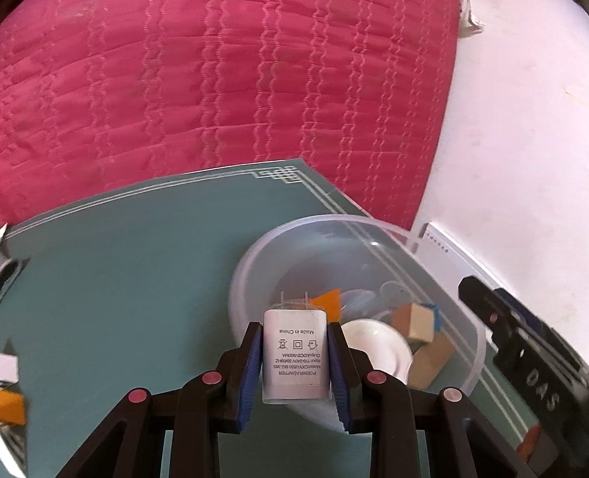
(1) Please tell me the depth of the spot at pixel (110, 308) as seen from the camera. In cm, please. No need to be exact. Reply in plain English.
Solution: From the viewpoint of this photo, the spot at pixel (110, 308) is 19 cm away.
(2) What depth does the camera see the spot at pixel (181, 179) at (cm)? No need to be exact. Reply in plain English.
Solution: The distance from the camera to the spot at pixel (181, 179) is 40 cm.
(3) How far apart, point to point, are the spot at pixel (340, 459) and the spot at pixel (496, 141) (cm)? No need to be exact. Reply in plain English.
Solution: Measured in 3D, the distance from the spot at pixel (340, 459) to the spot at pixel (496, 141) is 81 cm.
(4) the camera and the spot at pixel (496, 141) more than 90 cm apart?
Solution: Nope
